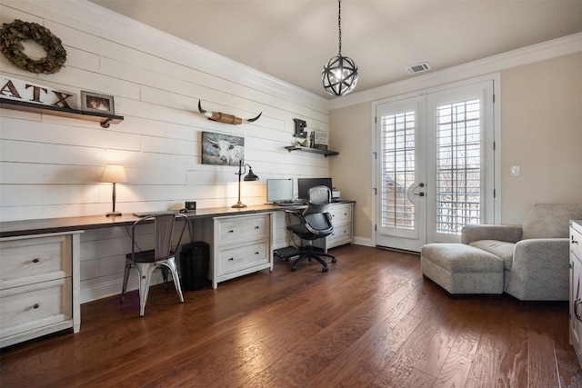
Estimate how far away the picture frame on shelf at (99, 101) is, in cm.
250.4
